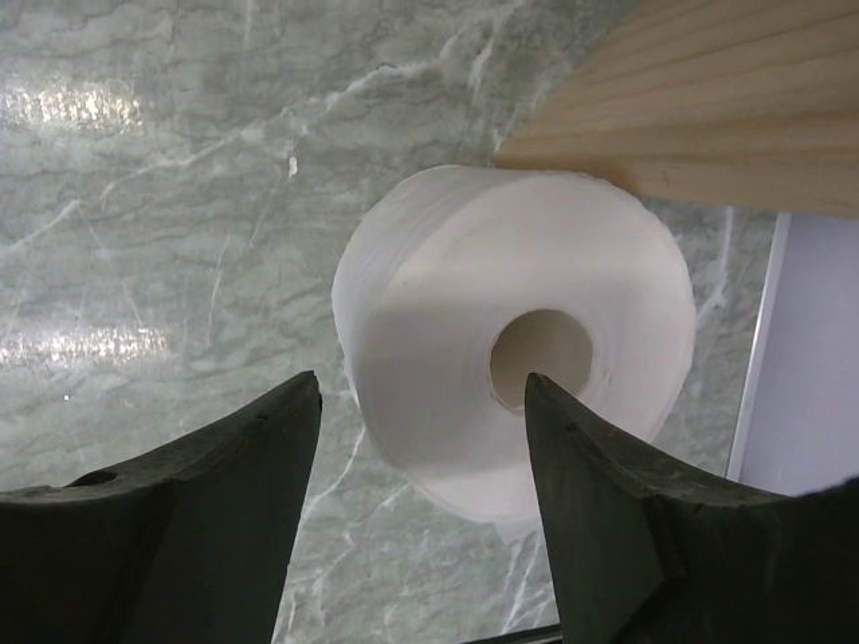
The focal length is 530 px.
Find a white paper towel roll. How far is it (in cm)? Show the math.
Pixel: (481, 278)
Endpoints: (365, 422), (657, 219)
Apparent span = √((657 - 365)² + (422 - 219)²) = 356 px
True span ≈ 10.4 cm
Distance = focal length × true span / apparent span = 530 × 10.4 / 356 = 15.5 cm
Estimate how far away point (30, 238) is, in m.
0.203
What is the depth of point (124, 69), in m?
0.195
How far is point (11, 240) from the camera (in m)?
0.201
